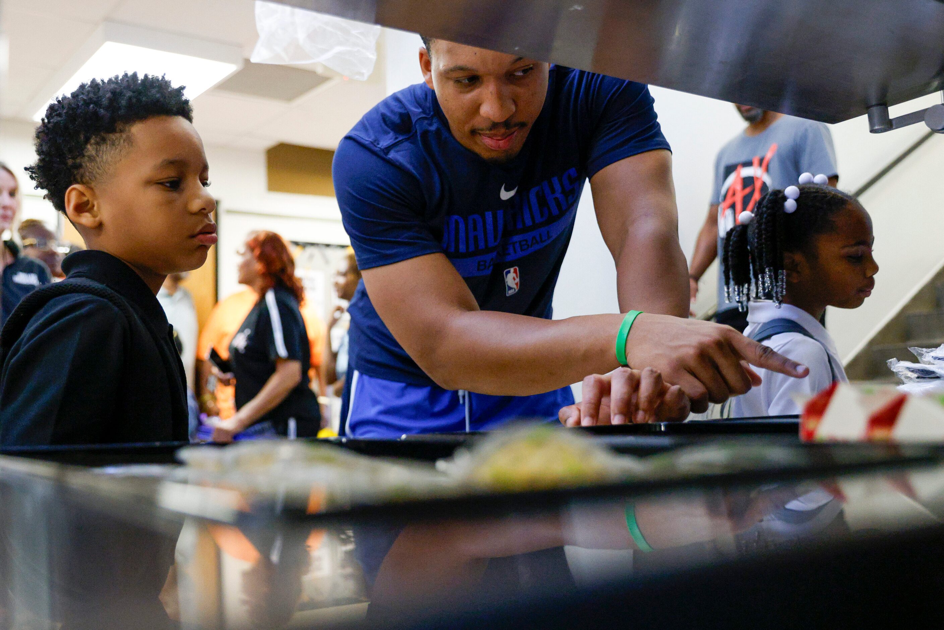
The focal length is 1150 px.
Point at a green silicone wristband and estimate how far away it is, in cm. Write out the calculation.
Pixel: (625, 334)
Edges: (619, 364), (632, 311)
Size in pixels = √((632 - 619)² + (364 - 311)²) = 55 px
Actual size ≈ 6.5 cm
Distance = focal length × actual size / size in pixels = 1150 × 6.5 / 55 = 135.9 cm
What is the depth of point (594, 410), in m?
1.367
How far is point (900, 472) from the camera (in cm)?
75.5
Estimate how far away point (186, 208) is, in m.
1.318
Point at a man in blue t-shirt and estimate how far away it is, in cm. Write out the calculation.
Pixel: (503, 251)
Edges: (394, 96), (643, 417)
Size in pixels = √((643 - 394)² + (417 - 96)²) = 406 px
Actual size ≈ 60.1 cm
Distance = focal length × actual size / size in pixels = 1150 × 60.1 / 406 = 170.2 cm
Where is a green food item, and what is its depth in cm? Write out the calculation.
Pixel: (539, 461)
Edges: (467, 465), (618, 459)
Size in pixels = √((618 - 467)² + (465 - 459)²) = 151 px
Actual size ≈ 10.9 cm
Distance = focal length × actual size / size in pixels = 1150 × 10.9 / 151 = 83.0 cm
